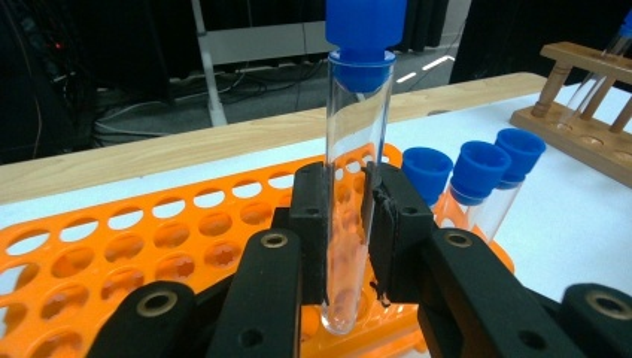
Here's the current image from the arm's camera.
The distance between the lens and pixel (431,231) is 7.4 cm.
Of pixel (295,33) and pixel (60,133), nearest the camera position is pixel (60,133).
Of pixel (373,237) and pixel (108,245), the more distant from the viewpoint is pixel (108,245).
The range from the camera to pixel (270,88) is 188.7 cm.
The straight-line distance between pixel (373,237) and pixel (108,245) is 14.4 cm.
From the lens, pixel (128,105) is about 171.9 cm away.
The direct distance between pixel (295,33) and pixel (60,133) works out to 107.9 cm.
